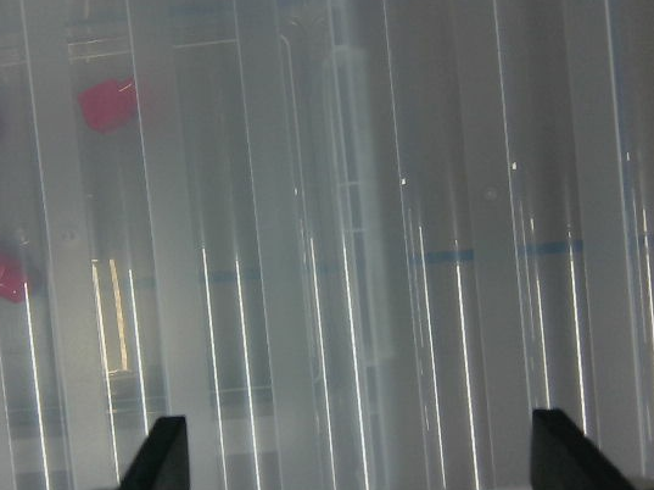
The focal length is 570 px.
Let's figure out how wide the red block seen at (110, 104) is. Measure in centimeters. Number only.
4.9
